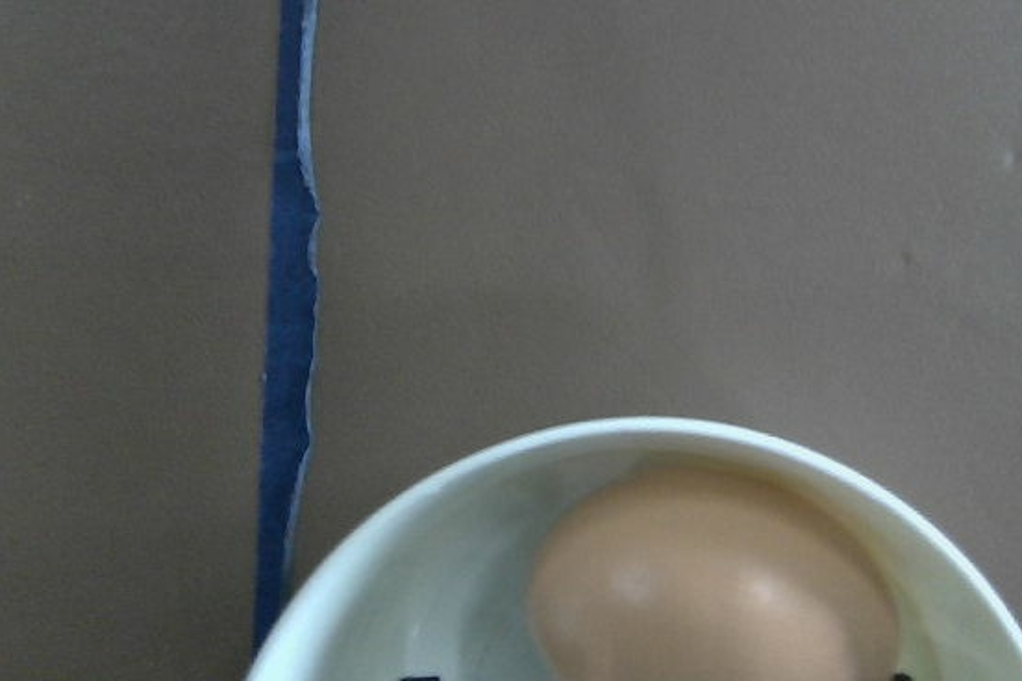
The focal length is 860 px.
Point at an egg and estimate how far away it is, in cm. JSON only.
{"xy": [684, 574], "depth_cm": 13.4}
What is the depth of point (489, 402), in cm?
17.1
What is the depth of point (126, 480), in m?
0.171
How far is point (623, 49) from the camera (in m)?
0.176
